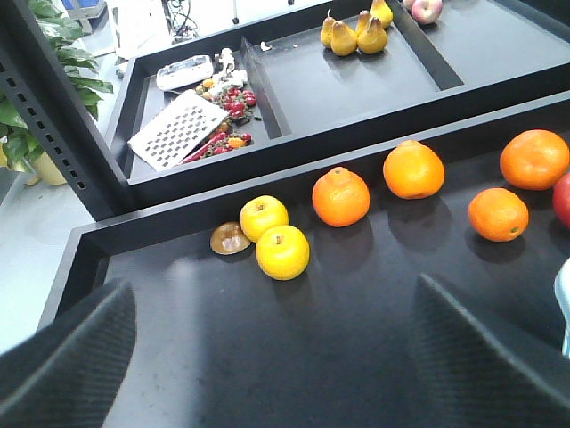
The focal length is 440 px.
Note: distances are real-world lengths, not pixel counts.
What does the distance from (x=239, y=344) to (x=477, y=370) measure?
1.858 ft

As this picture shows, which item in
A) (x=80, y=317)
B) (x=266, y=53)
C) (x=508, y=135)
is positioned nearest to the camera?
(x=80, y=317)

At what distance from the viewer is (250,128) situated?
1063 millimetres

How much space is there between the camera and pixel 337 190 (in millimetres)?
700

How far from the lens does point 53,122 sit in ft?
2.258

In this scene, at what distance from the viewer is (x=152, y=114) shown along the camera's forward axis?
1228 millimetres

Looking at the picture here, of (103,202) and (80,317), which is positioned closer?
(80,317)

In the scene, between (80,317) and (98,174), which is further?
(98,174)

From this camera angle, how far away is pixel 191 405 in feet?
1.867

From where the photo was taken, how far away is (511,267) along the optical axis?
2.004 feet

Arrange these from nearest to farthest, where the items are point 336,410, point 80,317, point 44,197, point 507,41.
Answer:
point 80,317 < point 336,410 < point 507,41 < point 44,197

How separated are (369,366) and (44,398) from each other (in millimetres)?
534

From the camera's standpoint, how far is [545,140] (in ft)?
2.143

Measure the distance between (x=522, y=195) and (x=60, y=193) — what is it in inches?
85.67

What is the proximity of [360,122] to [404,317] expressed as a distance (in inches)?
15.79

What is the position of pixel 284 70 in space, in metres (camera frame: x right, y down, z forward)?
(0.040, -0.355, 1.247)

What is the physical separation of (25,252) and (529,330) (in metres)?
2.012

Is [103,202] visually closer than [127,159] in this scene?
Yes

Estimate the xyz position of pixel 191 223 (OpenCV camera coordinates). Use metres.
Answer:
(-0.145, 0.049, 0.810)

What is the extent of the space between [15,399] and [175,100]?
3.710ft

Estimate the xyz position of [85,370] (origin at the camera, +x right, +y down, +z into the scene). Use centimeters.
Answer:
(-3.7, 3.5, 9.0)

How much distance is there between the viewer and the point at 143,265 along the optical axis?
790 millimetres

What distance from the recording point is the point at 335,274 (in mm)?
674
